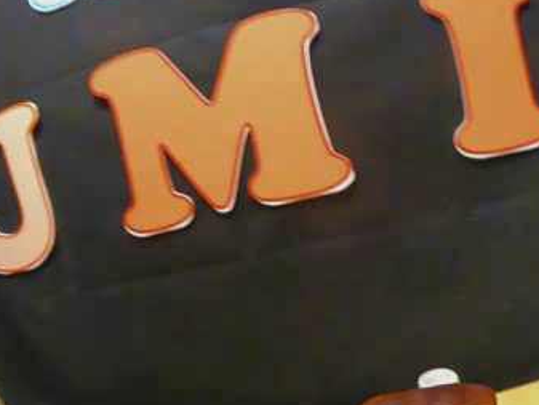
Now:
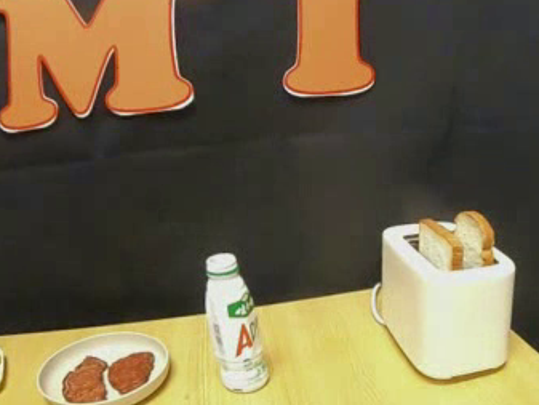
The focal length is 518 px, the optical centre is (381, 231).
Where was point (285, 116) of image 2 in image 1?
[464, 182]
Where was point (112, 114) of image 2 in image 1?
[260, 204]
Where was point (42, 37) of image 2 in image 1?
[158, 121]
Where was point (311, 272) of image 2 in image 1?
[517, 357]
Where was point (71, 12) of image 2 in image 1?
[186, 87]
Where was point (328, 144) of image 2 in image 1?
[521, 208]
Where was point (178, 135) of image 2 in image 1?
[342, 219]
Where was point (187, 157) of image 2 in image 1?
[358, 244]
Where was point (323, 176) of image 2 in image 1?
[521, 245]
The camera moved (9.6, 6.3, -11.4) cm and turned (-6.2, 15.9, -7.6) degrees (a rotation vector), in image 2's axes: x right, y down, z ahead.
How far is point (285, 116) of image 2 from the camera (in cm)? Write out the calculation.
Same point in image 1: (464, 182)
Lens distortion: too large to triangulate
Depth: about 84.3 cm
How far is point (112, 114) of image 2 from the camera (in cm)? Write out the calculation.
Same point in image 1: (260, 204)
Lens distortion: too large to triangulate
Depth: about 75.5 cm
